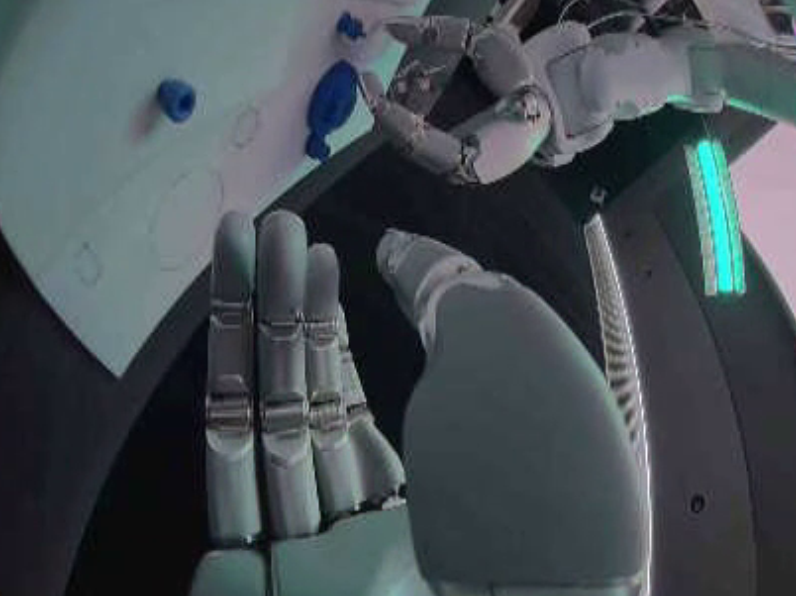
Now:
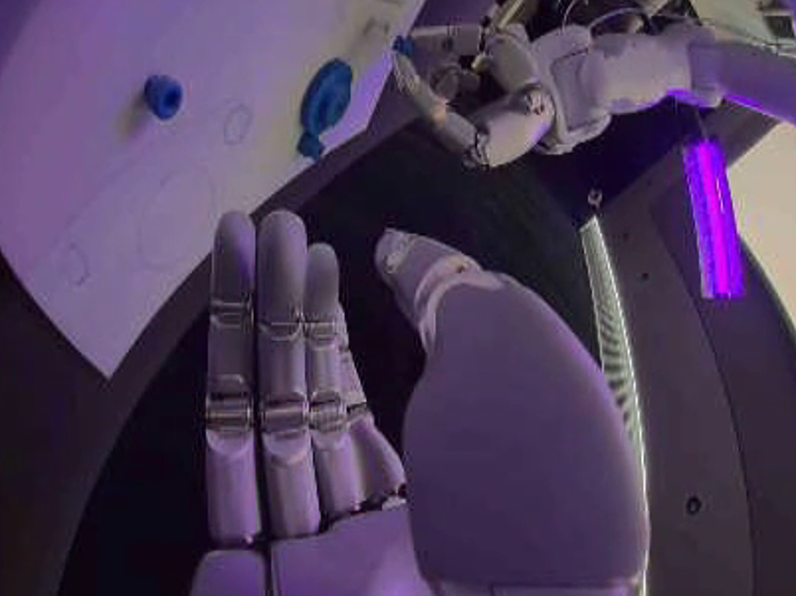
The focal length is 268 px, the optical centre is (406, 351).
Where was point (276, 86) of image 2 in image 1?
[284, 89]
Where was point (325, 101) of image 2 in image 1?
[331, 104]
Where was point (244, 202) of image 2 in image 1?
[252, 204]
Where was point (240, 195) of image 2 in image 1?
[249, 196]
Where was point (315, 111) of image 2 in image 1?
[321, 114]
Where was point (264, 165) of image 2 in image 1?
[272, 167]
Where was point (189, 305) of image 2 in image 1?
[198, 305]
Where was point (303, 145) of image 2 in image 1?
[310, 147]
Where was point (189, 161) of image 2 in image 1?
[199, 163]
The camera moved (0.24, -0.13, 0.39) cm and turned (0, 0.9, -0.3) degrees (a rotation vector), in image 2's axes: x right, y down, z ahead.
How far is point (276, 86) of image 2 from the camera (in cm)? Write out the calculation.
Match in image 1: (284, 89)
Lens distortion: too large to triangulate
Depth ~ 13.6 cm
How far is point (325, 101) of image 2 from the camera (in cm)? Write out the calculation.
Match in image 1: (331, 104)
Lens distortion: too large to triangulate
Depth ~ 18.6 cm
